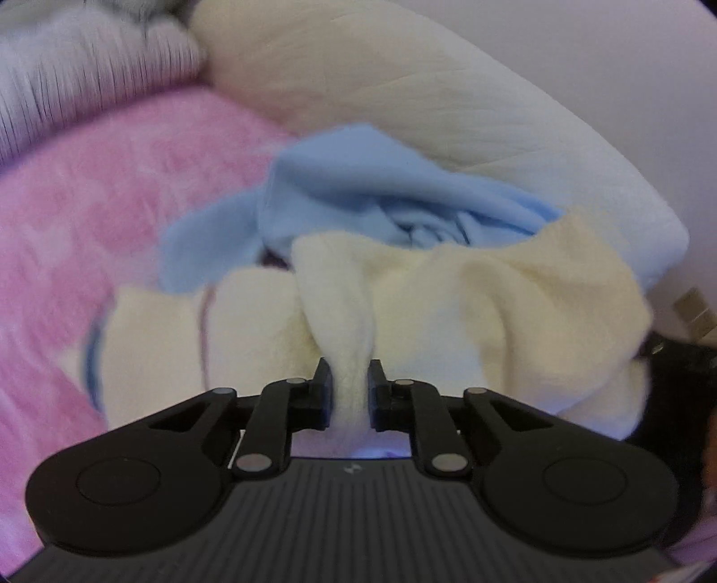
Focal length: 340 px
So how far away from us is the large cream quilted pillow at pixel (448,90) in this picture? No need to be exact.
16 inches
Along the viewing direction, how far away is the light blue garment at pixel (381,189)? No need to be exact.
12 inches
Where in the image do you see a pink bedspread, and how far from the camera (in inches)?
(90,224), 11 inches
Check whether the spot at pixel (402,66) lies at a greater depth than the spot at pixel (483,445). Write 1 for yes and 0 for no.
1
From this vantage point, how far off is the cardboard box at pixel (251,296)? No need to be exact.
not found
